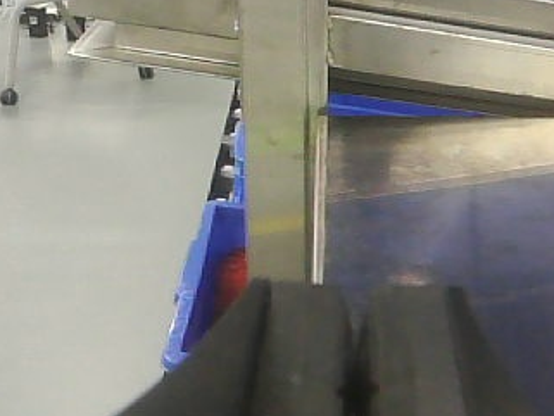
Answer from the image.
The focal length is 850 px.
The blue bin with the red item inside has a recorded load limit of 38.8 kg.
Where along the depth axis is the upright steel shelf post near (278, 25), counting from the camera? Use mm. Roughly is fine. Say it as you would aloud.
=> six hundred seven millimetres
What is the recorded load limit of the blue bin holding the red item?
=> Its recorded load limit is 38.8 kg.
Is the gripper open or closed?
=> The gripper looks closed or nearly closed, with its two dark fingers side by side.
Distance from camera: which is greater, pixel (261, 59) or pixel (44, 206)?
=> pixel (44, 206)
what depth is pixel (166, 239) at
Use mm. Roughly is fine. Say it as you would aloud.
=> two thousand one hundred sixty-three millimetres
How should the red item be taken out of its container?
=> Reach in from above and lift gently.
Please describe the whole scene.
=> A metal frame with an upright post and horizontal rails fills much of the view, with blue containers and a bluish panel around it. Something red sits inside one of the blue containers. A pale floor stretches away on the left, with wheeled furniture legs in the background, and dark gripper fingers are at the bottom.
